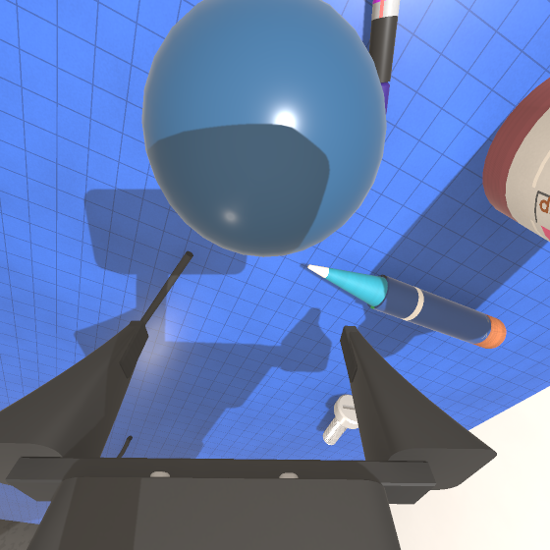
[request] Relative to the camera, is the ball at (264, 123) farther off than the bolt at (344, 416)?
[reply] No
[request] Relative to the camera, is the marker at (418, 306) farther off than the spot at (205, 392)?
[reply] No
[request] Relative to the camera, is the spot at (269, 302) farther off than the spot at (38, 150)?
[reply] Yes
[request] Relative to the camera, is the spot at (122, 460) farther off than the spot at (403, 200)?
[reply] No
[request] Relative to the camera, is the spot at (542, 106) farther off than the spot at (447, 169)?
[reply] No
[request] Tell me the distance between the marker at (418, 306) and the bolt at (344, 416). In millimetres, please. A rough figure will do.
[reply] Just about 108mm.
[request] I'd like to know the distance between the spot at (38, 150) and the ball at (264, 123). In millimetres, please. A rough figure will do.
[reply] The distance is about 120mm.
